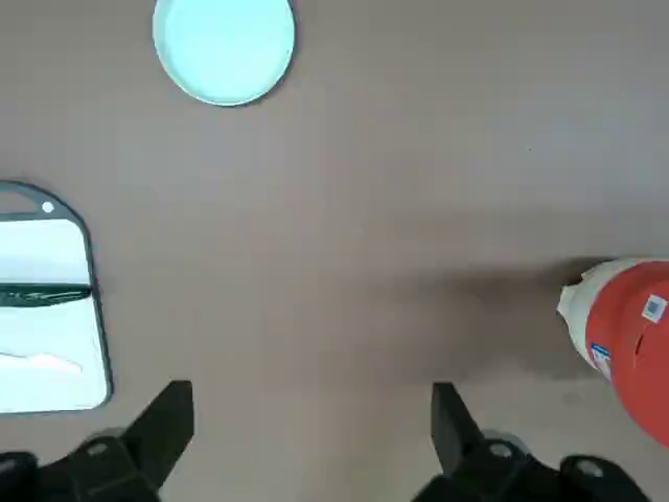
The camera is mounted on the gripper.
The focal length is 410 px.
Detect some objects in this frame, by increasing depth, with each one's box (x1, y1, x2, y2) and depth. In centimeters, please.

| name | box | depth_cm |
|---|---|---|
| red and white container | [557, 258, 669, 447] | 47.1 |
| light blue plate | [153, 0, 295, 107] | 51.7 |
| dark green knife | [0, 283, 92, 307] | 56.0 |

